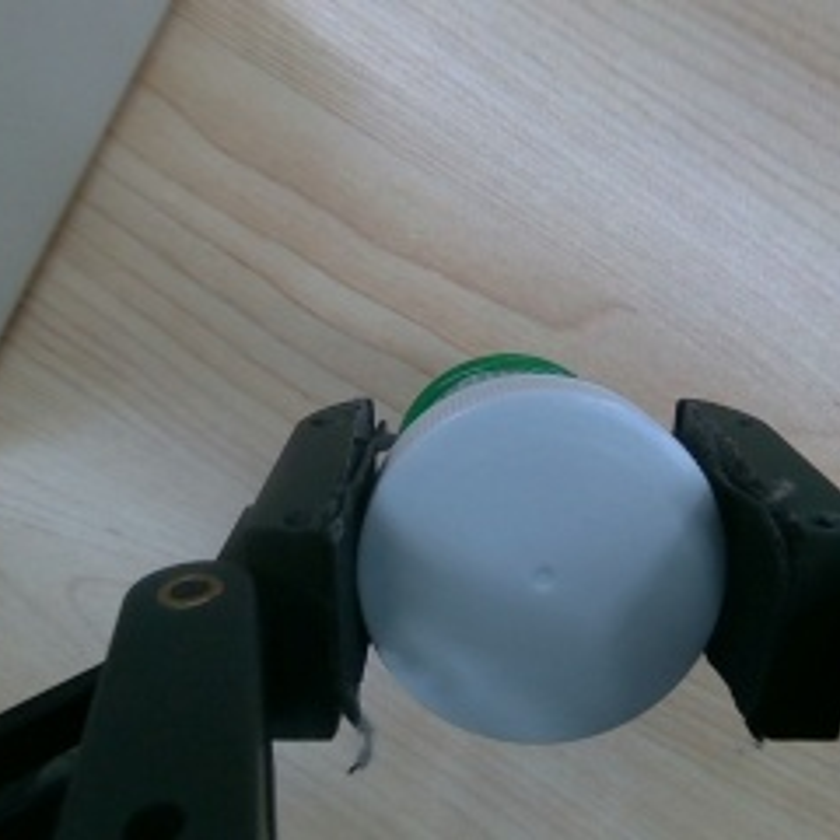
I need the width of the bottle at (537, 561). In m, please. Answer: ~0.040 meters
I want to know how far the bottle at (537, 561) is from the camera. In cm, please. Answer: ~8.4 centimeters
